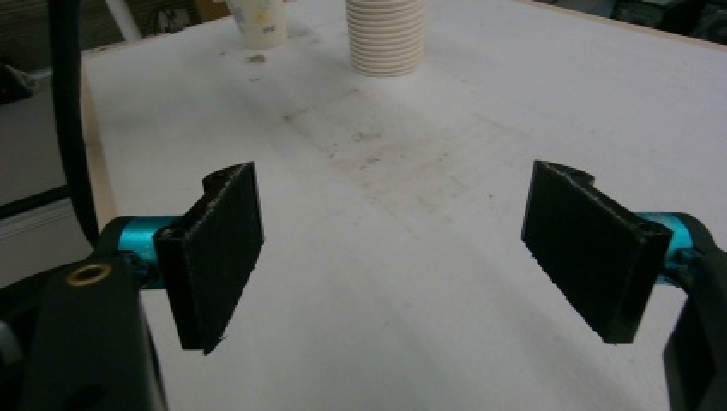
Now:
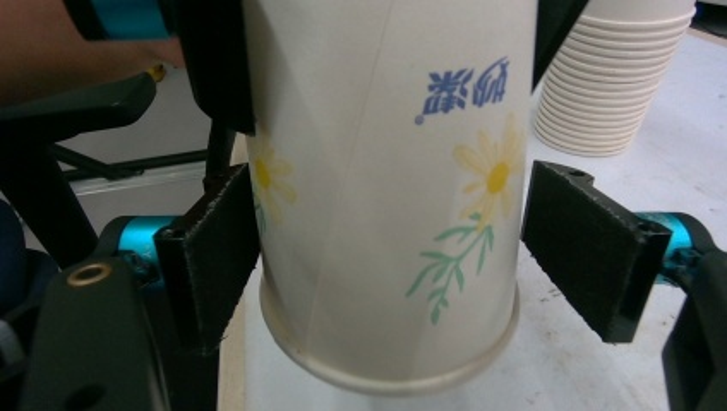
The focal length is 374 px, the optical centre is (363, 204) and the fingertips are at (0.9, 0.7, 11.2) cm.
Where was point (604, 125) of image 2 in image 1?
[395, 48]
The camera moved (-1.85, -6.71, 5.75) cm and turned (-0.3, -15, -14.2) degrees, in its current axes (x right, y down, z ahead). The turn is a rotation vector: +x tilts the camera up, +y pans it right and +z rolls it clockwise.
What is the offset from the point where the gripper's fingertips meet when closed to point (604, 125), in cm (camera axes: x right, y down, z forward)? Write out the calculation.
Same point in image 1: (395, 48)
Lens distortion: small
Without the rotation = (395, 48) rotated by (0.3, 15, 14.2) degrees = (539, 60)
Disparity in x = 539 - 604 = -65 px
Pixels from centre = 539 - 363 = 176 px
Depth = (focal length * move right - pixels from centre * move ahead) / disparity = (374 * (-1.85) - 176 * 5.75) / (-65) = (-691.9 - 1012) / (-65) = -1703.9 / (-65) = 26.2 cm
Right of the camera ~ 17.1 cm
Down from the camera ~ -5.6 cm
Offset = (right, down, depth) - fingertips = (17.1, -5.6, 26.2) - (0.9, 0.7, 11.2) = (16.2, -6.3, 15.0) cm
Between the fingers? no
